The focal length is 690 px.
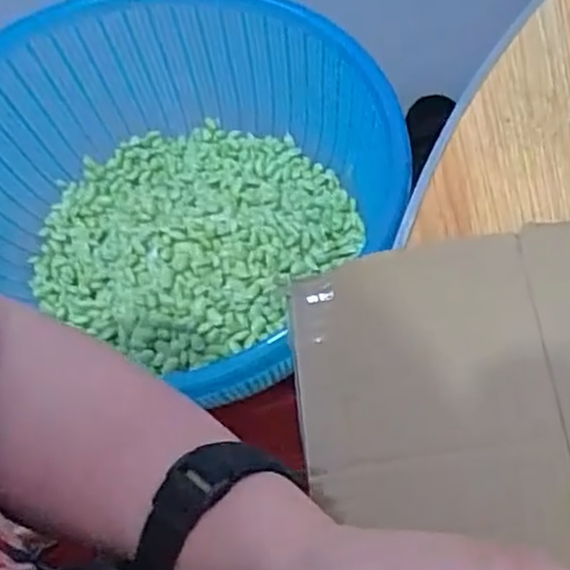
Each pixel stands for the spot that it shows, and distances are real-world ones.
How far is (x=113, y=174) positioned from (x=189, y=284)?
0.190m

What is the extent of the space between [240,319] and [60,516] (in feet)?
1.083

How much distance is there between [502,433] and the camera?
29.0 cm

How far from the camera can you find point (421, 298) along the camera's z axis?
338 mm

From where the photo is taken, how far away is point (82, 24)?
71.1cm

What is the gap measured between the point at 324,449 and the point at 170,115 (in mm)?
518

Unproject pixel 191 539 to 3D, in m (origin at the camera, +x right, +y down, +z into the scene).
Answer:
(-0.033, 0.092, 0.248)

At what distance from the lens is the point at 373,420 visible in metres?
0.310

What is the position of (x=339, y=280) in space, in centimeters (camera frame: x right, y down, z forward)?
(2.9, -0.1, 35.5)

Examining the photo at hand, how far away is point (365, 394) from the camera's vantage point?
0.318m

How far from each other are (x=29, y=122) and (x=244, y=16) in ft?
0.706

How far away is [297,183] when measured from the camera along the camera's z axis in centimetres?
70.9

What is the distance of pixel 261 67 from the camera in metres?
0.702

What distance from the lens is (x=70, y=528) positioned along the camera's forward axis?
282 millimetres

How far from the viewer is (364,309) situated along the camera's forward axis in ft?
1.131

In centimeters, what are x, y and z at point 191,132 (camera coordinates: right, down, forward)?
(-8.3, -14.5, 76.4)
